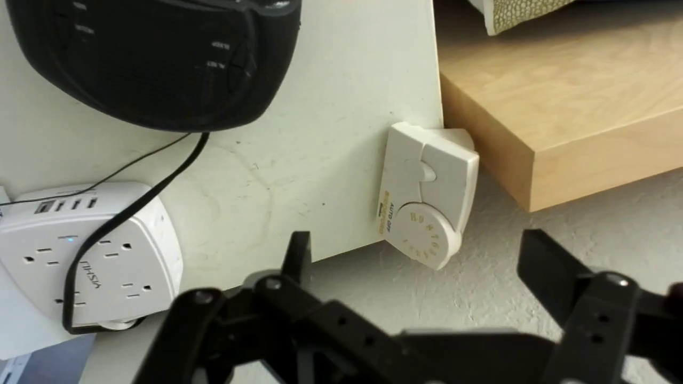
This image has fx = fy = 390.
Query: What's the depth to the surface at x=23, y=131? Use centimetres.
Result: 25.5
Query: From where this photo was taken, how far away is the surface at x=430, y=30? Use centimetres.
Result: 26.6
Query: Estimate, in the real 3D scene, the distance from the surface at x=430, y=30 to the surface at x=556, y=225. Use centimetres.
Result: 24.6
